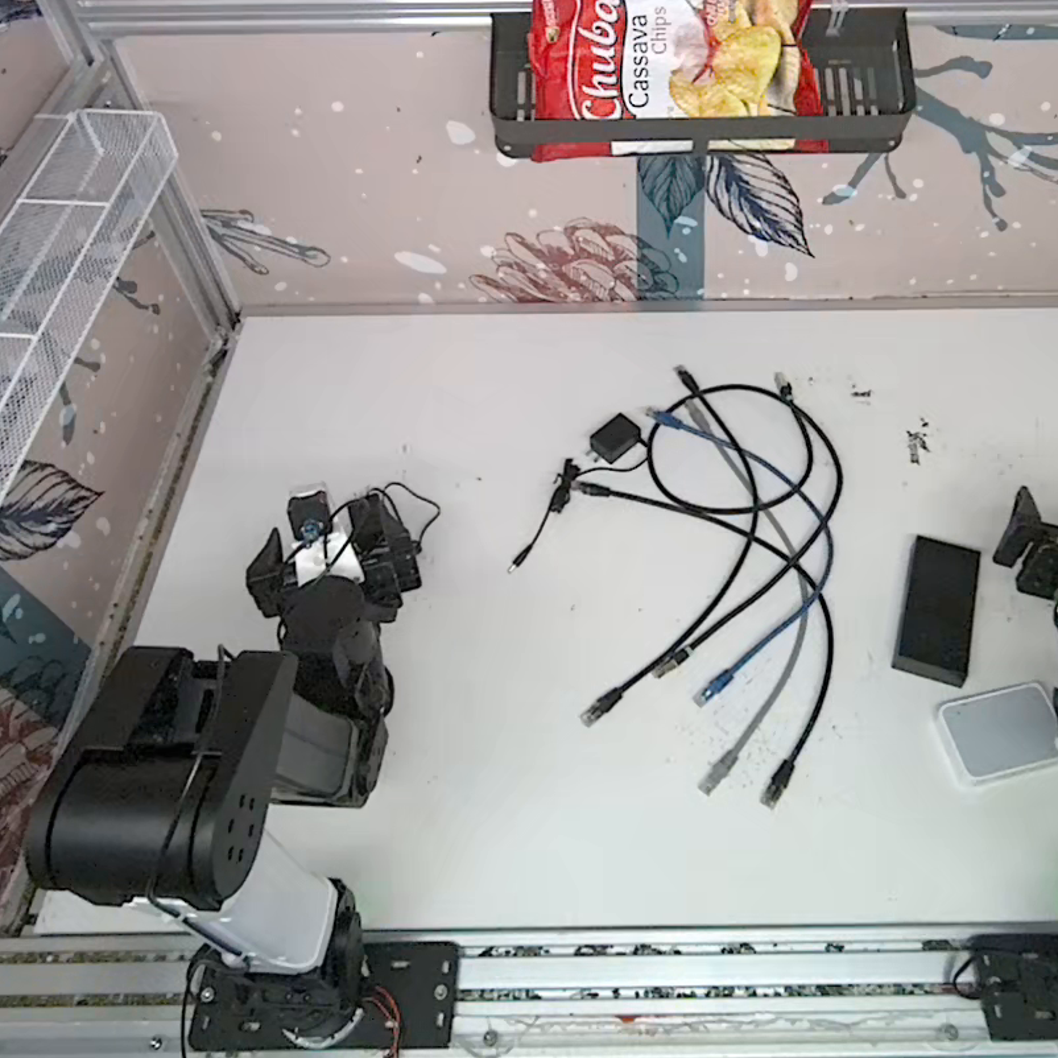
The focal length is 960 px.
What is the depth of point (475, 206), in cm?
119.5
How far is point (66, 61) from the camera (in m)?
0.977
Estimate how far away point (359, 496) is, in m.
1.045
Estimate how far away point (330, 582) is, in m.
0.728
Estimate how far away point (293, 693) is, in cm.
53.6
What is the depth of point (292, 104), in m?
1.083
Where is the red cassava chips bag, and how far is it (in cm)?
(607, 41), 90.8 cm
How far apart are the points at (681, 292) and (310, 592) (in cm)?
70.1
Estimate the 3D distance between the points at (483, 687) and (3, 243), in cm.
57.5
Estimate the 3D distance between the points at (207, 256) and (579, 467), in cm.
56.4
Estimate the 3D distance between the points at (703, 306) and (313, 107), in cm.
54.8
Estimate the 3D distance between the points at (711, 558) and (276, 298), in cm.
69.1
